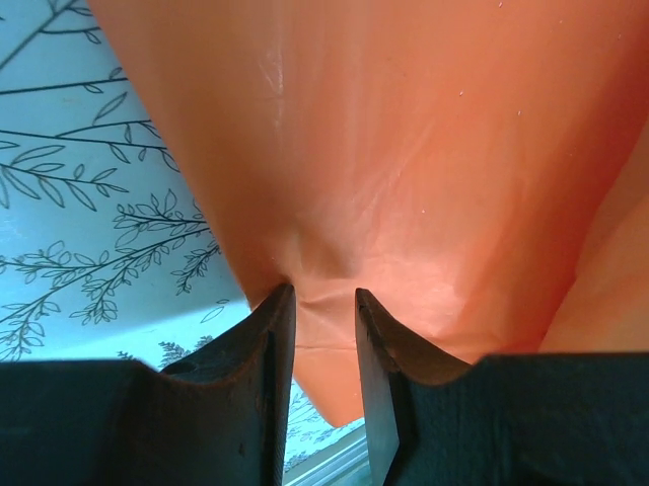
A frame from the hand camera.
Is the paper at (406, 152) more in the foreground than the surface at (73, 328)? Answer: Nope
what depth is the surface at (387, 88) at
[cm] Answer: 11.5 cm
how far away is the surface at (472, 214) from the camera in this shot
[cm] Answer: 17.3 cm
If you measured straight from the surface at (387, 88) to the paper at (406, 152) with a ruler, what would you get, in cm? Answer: 2.5 cm
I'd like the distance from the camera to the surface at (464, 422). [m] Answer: 0.038 m
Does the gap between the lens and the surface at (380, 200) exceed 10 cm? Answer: Yep
